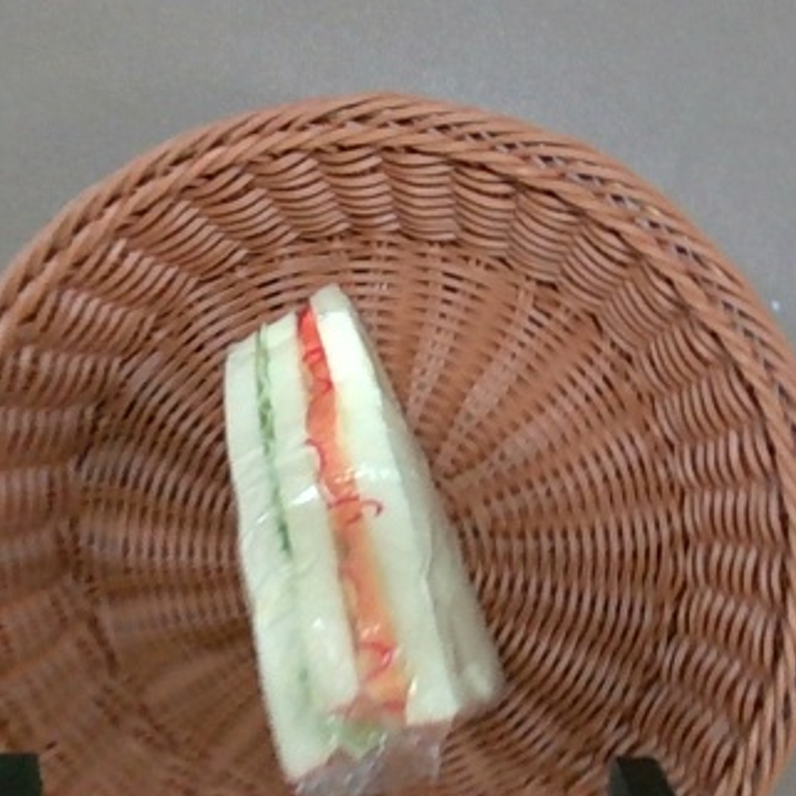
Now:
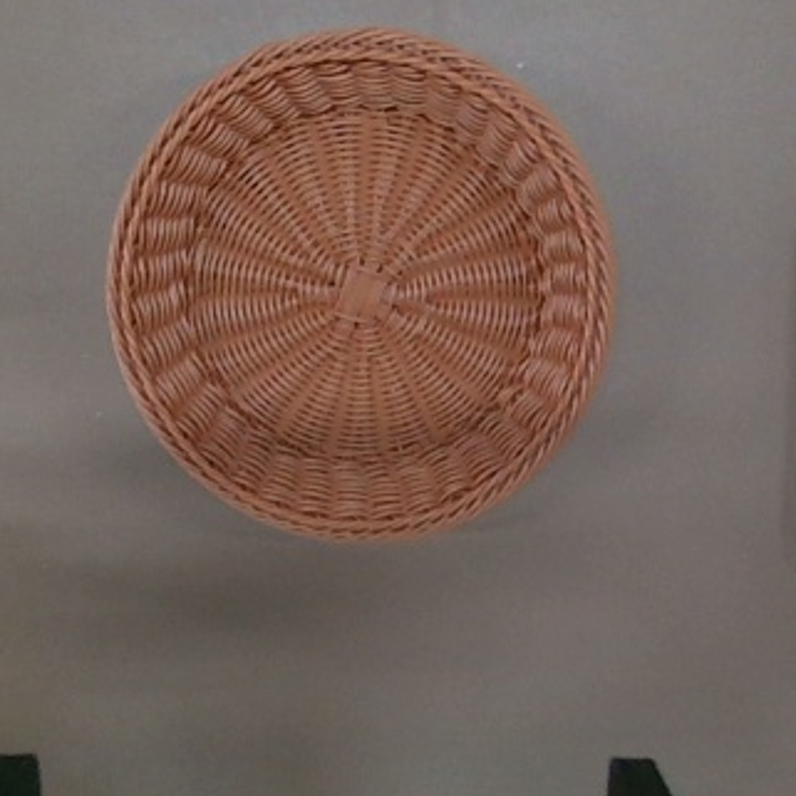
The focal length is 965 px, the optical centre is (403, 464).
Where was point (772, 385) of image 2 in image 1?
out of view
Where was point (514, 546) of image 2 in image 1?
out of view
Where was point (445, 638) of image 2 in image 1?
out of view
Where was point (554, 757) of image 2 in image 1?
out of view
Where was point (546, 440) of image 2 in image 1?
out of view
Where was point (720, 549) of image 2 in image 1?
out of view
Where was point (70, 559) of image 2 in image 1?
out of view
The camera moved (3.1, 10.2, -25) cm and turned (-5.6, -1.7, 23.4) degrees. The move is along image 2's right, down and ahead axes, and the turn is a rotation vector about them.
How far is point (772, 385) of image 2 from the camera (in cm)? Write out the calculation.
Match in image 1: out of view, so can't triangulate
Estimated depth ≈ 62.7 cm
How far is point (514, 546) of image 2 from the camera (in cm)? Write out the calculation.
Match in image 1: out of view, so can't triangulate
Estimated depth ≈ 65.6 cm
